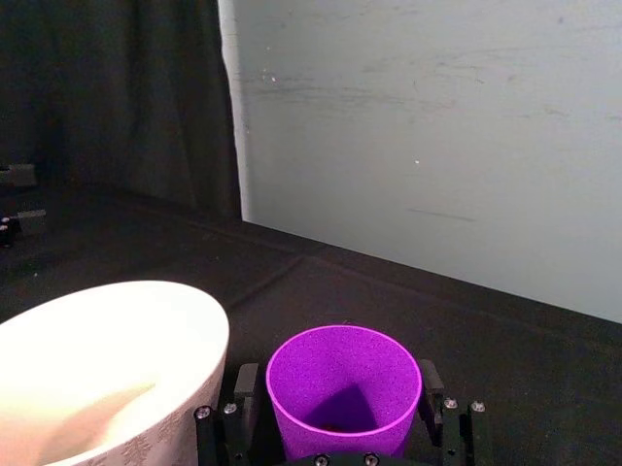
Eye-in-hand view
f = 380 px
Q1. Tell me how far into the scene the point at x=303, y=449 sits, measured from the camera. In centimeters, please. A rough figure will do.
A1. 13 centimeters, roughly.

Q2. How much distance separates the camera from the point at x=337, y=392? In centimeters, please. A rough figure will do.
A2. It's roughly 17 centimeters from the lens.

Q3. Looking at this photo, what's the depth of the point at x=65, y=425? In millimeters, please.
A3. Looks like 224 millimeters.

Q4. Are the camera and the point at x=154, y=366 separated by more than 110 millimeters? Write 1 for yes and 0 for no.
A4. 1

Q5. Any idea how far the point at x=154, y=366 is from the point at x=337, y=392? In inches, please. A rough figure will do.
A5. They're about 6 inches apart.

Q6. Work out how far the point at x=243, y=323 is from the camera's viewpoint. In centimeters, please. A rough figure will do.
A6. Looks like 33 centimeters.

